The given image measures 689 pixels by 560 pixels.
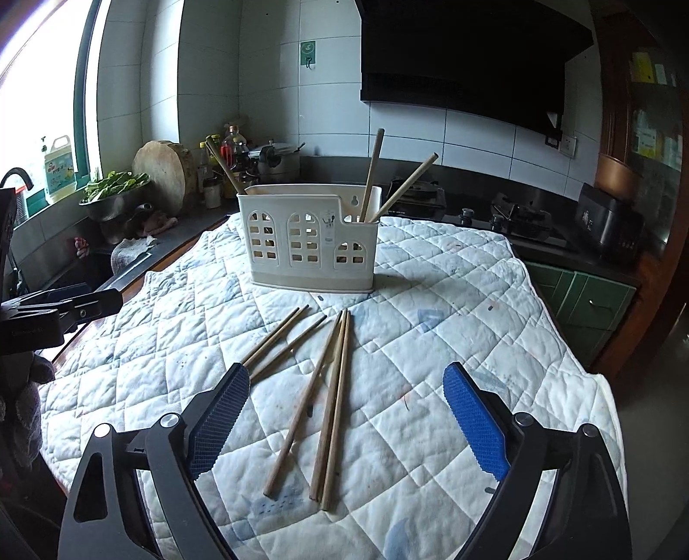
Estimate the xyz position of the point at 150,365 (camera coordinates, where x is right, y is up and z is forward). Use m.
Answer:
(-0.238, -0.101, 0.251)

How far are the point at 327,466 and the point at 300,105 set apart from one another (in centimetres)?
129.3

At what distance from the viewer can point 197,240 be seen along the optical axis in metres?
0.595

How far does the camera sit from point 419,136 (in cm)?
100.6

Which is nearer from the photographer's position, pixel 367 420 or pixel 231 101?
pixel 367 420

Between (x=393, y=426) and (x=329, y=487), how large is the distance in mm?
80

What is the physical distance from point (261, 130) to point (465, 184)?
98.9cm

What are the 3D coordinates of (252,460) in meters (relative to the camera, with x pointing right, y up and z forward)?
(-0.077, -0.149, 0.176)

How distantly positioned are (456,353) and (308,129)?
115.8cm

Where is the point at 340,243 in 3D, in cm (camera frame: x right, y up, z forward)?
(-0.5, 4.8, 35.0)

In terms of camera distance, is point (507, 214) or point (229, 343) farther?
point (507, 214)

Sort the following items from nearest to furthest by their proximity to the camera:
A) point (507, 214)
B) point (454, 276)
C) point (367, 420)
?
point (367, 420), point (454, 276), point (507, 214)

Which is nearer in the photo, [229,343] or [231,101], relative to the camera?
[229,343]

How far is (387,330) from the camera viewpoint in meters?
0.322

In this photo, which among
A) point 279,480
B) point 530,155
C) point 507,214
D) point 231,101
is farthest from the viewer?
point 231,101

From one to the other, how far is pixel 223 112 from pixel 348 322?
3.927 ft

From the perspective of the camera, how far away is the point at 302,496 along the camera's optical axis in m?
0.153

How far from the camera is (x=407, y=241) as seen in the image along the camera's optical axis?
54.8 cm

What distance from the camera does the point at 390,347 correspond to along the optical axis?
11.70 inches

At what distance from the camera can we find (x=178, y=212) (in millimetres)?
757

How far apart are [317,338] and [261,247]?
0.514 ft

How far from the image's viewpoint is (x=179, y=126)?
748 mm

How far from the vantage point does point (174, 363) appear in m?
0.259
